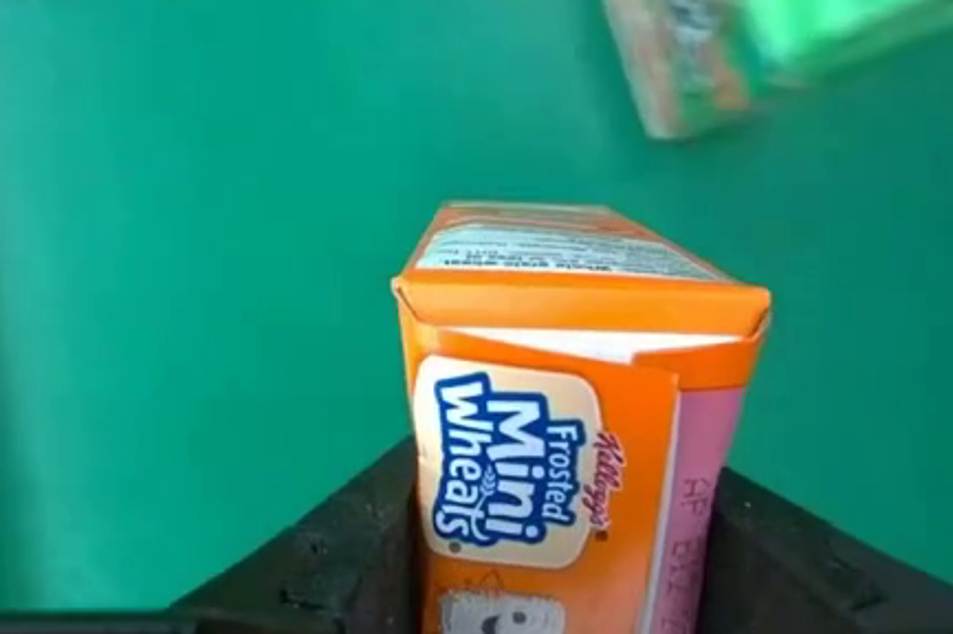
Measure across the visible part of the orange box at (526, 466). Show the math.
Actual size ≈ 3.3 cm
Edges: (419, 466), (720, 466)
Apparent size = 720 − 419 = 301 px
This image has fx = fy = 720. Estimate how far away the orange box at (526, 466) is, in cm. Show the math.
Depth = focal length × actual size ÷ apparent size = 720 × 3.3 ÷ 301 = 7.9 cm
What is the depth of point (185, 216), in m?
0.266
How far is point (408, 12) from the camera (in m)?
0.248
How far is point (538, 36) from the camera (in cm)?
24.7
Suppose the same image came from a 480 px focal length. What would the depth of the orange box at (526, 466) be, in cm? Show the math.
Depth = focal length × actual size ÷ apparent size = 480 × 3.3 ÷ 301 = 5.3 cm
